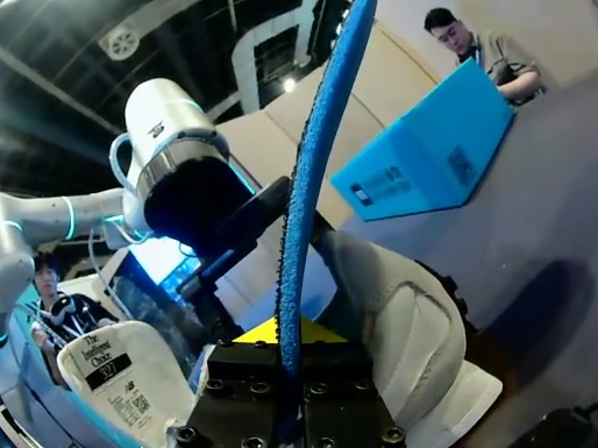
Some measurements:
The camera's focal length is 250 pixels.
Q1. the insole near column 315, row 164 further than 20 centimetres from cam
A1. No

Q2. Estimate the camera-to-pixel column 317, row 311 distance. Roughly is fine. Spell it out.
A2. Thirty-eight centimetres

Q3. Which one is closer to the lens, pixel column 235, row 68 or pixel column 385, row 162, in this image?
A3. Pixel column 385, row 162

